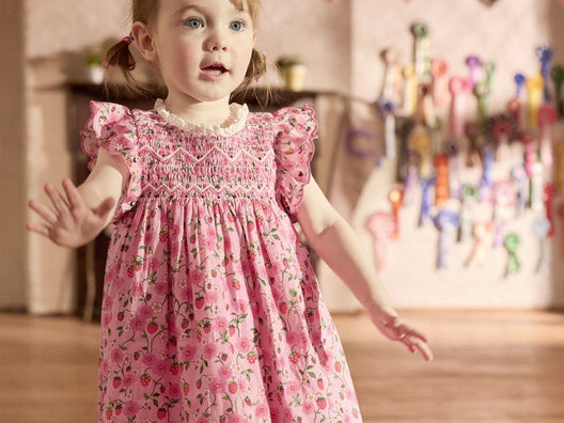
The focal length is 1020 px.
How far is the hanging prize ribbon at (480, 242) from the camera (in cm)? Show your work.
Endpoints: (483, 222), (472, 266)
Actual span ≈ 30.4 cm
Span in the image = √((483 − 472)² + (266 − 222)²) = 45 px
Distance = focal length × actual span / span in the image = 1020 × 30.4 / 45 = 689.1 cm
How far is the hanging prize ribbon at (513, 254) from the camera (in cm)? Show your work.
Endpoints: (511, 232), (512, 274)
Actual span ≈ 28.3 cm
Span in the image = √((512 − 511)² + (274 − 232)²) = 42 px
Distance = focal length × actual span / span in the image = 1020 × 28.3 / 42 = 687.3 cm
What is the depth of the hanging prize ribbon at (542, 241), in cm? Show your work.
Endpoints: (539, 215), (542, 268)
Actual span ≈ 35.5 cm
Span in the image = √((542 − 539)² + (268 − 215)²) = 53 px
Distance = focal length × actual span / span in the image = 1020 × 35.5 / 53 = 683.2 cm
